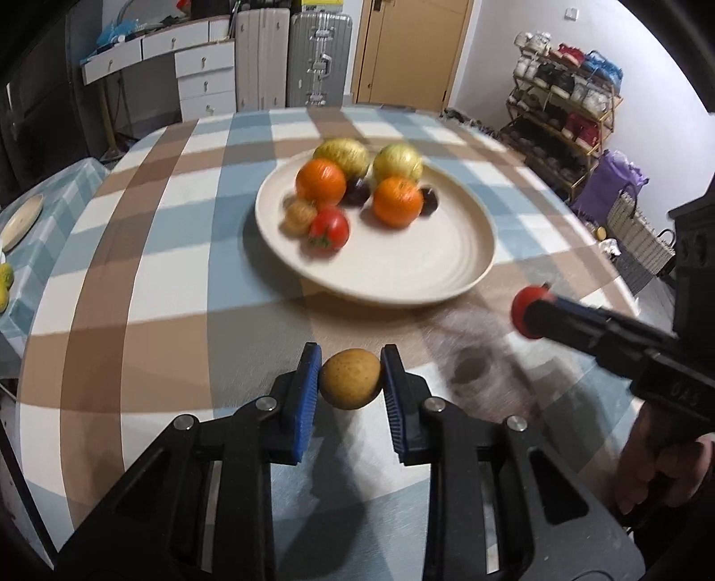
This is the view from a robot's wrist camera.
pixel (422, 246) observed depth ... 220 mm
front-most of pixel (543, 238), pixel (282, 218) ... pixel (282, 218)
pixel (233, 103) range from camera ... 1269 mm
